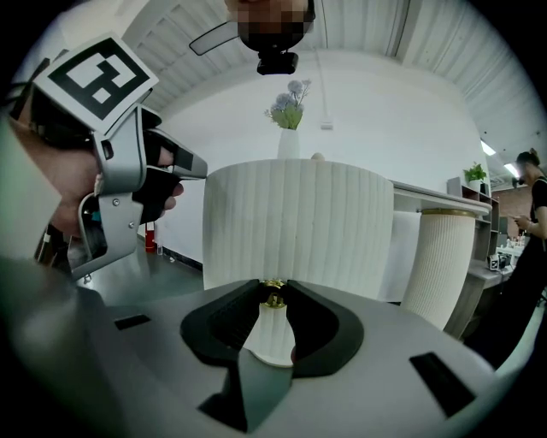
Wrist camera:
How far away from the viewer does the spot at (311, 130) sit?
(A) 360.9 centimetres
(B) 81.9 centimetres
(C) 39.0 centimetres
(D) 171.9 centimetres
(B)
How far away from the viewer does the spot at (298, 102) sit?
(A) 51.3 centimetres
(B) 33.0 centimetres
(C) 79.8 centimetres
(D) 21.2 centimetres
(B)
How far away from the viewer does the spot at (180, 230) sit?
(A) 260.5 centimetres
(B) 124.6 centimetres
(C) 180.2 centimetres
(B)
